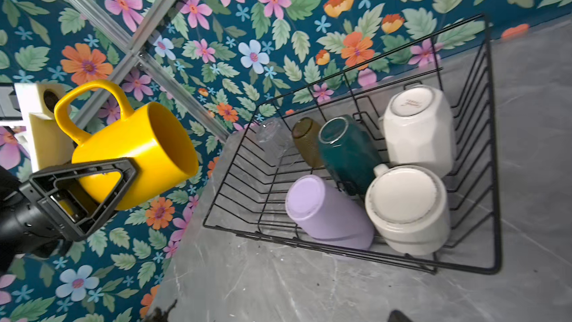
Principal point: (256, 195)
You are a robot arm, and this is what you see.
Prompt: Estimate the camera-relative 3D coordinates of the lilac tumbler. Units: cm. Axes: x right, y down, z forward.
Response: 5.8, 2.0, 26.8

